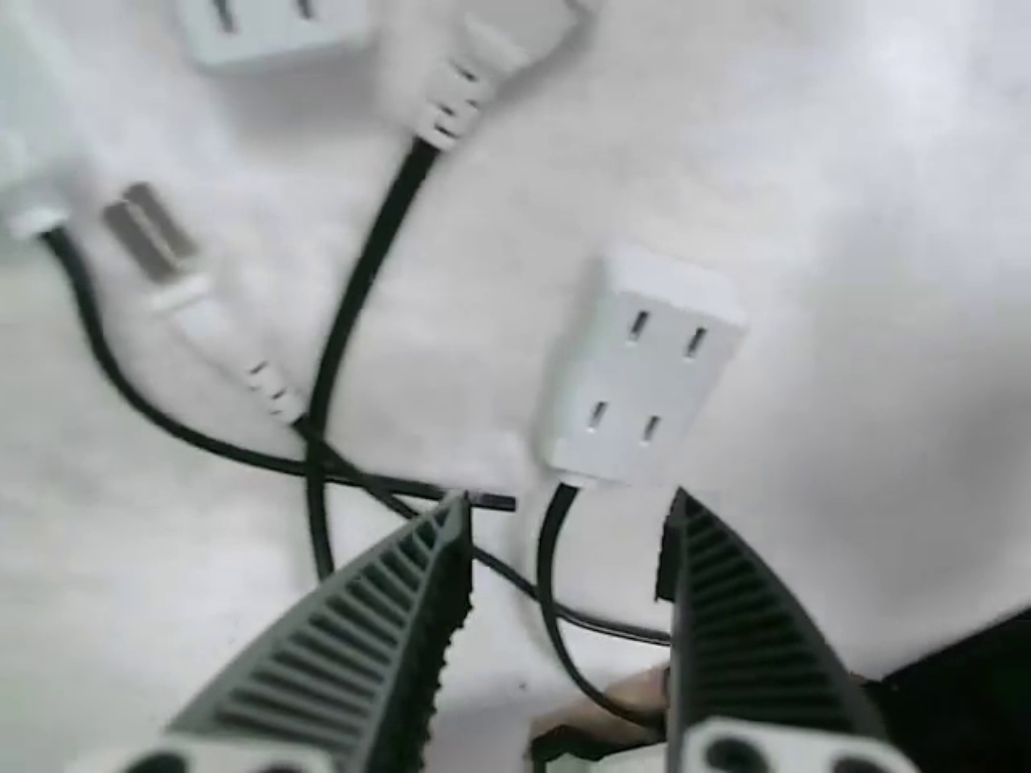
In a frame centered on the white outlet block @ column 637, row 385 with image x pointing right, is the x coordinate of the loose white plug positive or negative?
negative
Always grabbing the rightmost remaining item in view, which of the loose white plug or the white outlet block @ column 637, row 385 gets picked second?
the loose white plug
